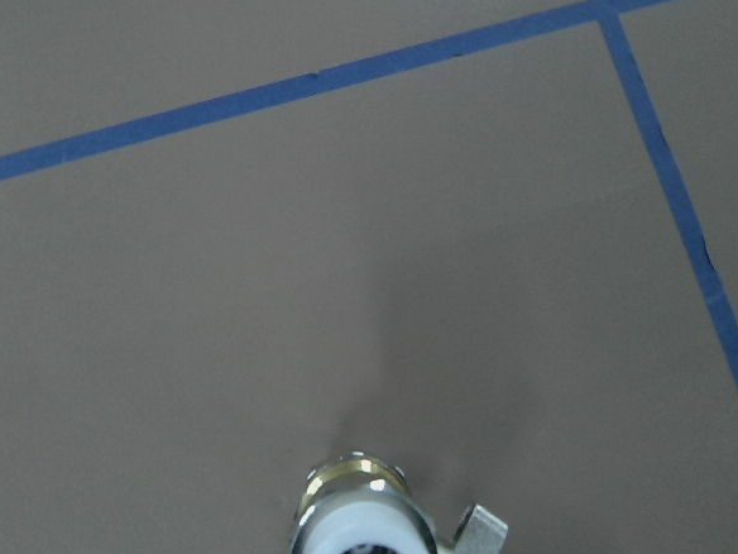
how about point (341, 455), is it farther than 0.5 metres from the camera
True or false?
False

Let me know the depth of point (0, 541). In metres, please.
0.222 metres

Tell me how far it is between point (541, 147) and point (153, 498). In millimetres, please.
217 millimetres

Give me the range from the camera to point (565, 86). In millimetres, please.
261 millimetres

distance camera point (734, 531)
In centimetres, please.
24.2 centimetres

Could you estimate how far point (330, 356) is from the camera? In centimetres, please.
23.9 centimetres

